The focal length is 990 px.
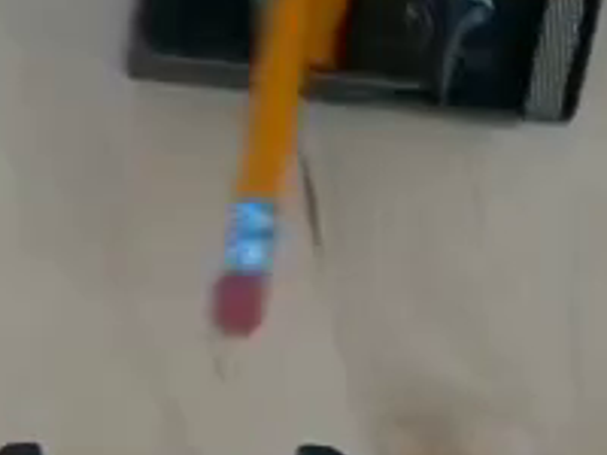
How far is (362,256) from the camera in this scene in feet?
0.941

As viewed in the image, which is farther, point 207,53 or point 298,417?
point 298,417

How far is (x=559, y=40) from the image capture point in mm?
280

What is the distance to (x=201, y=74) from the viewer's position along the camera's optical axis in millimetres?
265

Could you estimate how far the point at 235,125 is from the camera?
27.7 cm

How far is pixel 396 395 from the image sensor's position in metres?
0.292

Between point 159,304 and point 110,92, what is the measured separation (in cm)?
6.0

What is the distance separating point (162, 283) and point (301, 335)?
4.2 centimetres

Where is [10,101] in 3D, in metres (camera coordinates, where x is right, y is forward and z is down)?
(-0.080, 0.264, -0.035)

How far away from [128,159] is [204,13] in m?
0.043

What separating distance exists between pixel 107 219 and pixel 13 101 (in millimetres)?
42

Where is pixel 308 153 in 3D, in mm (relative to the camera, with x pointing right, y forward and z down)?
(0, 282, -20)

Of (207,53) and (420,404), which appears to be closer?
(207,53)

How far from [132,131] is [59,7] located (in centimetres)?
3.9

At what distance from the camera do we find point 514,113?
0.914 ft

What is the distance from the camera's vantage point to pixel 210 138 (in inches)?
10.85

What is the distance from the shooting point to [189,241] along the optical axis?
27.7 centimetres

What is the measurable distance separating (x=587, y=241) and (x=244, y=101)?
0.103 metres

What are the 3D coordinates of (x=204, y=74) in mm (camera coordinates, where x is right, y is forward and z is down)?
(-27, 266, -40)

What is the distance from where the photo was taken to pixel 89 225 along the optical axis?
271mm
